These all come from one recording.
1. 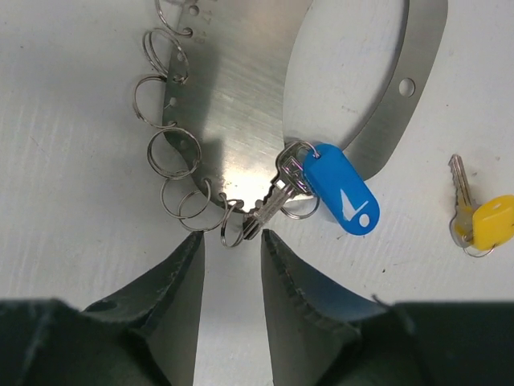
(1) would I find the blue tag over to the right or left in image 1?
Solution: Right.
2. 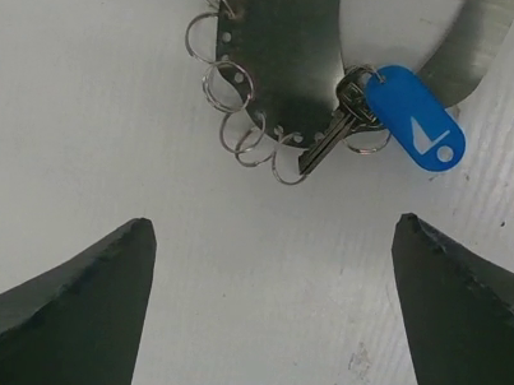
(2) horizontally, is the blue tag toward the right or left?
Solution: Right.
